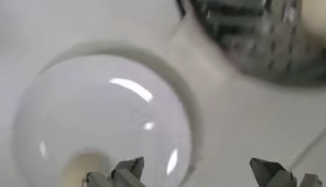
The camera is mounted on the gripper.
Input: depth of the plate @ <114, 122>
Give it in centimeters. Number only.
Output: 51.6
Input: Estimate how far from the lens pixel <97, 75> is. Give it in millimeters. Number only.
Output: 495
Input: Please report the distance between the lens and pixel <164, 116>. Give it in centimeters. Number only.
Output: 51.0
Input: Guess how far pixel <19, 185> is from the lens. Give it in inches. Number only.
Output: 21.0
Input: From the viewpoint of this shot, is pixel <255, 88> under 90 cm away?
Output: yes
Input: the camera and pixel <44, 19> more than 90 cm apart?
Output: no
